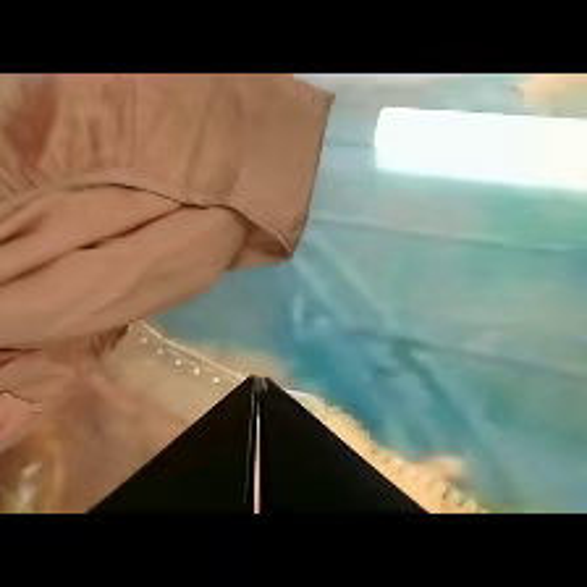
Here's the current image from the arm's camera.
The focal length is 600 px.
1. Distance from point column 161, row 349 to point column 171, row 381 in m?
Roughly 0.021m.
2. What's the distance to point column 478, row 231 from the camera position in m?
0.329m, roughly.
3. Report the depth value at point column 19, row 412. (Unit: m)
Its depth is about 0.378m.
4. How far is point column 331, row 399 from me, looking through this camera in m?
Somewhere near 0.337m.
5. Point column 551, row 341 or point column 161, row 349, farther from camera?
point column 161, row 349
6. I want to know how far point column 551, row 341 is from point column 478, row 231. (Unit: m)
Somewhere around 0.070m.
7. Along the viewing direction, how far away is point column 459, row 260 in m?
About 0.330m from the camera.
